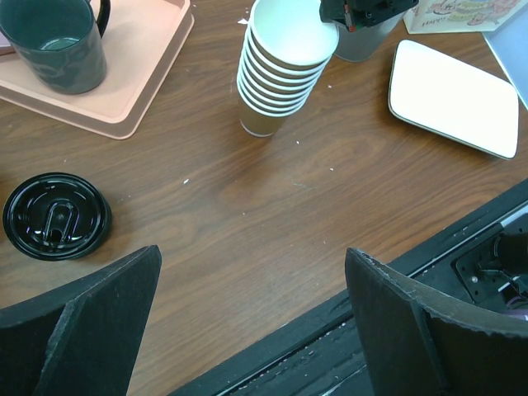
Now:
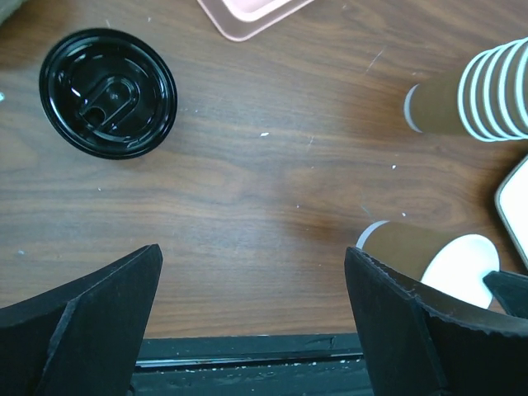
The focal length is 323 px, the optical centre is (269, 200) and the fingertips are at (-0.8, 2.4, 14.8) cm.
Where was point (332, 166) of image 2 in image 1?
[250, 170]
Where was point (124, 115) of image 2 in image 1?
[73, 223]
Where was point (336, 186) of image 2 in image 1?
[262, 182]
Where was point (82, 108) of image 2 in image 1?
[44, 235]
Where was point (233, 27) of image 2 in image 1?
[121, 130]
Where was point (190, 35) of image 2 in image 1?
[96, 153]
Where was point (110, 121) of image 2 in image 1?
[66, 234]
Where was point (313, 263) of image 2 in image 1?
[285, 247]
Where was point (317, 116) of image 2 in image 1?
[215, 146]
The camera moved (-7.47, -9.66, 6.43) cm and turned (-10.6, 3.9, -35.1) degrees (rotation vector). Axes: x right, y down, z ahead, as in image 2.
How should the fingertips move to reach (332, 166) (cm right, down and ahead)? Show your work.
In image 1: (250, 170)
Lens distortion: small
With the camera's turn undone = (250, 170) rotated by (10.6, -3.9, 35.1) degrees = (268, 99)
Shift in y = 99 - 166 = -67 px
Pixels from centre = 99 - 200 = -101 px
Depth = (focal length × move down - pixels from centre × move ahead) / shift = (323 × (-9.66) - (-101) × 6.43) / (-67) = (-3120.18 - (-649.43)) / (-67) = -2470.75 / (-67) = 36.9 cm
Right of the camera = (x - centre x) × depth / focal length = (332 - 269) × 36.9 / 323 = 7.2 cm
Down from the camera = (y - centre y) × depth / focal length = (166 - 200) × 36.9 / 323 = -3.9 cm
From the fingertips = (right, down, depth) - fingertips = (7.2, -3.9, 36.9) - (-0.8, 2.4, 14.8) = (8.0, -6.3, 22.1) cm
Between the fingers? no
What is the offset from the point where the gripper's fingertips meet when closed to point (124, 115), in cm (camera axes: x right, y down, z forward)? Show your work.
In image 1: (73, 223)
Lens distortion: small
With the camera's turn undone = (73, 223) rotated by (10.6, -3.9, 35.1) degrees = (78, 32)
Shift in y = 32 - 115 = -83 px
Pixels from centre = 32 - 200 = -168 px
Depth = (focal length × move down - pixels from centre × move ahead) / shift = (323 × (-9.66) - (-168) × 6.43) / (-83) = (-3120.18 - (-1080.24)) / (-83) = -2039.94 / (-83) = 24.6 cm
Right of the camera = (x - centre x) × depth / focal length = (124 - 269) × 24.6 / 323 = -11.0 cm
Down from the camera = (y - centre y) × depth / focal length = (115 - 200) × 24.6 / 323 = -6.5 cm
From the fingertips = (right, down, depth) - fingertips = (-11.0, -6.5, 24.6) - (-0.8, 2.4, 14.8) = (-10.2, -8.9, 9.8) cm
Between the fingers? no
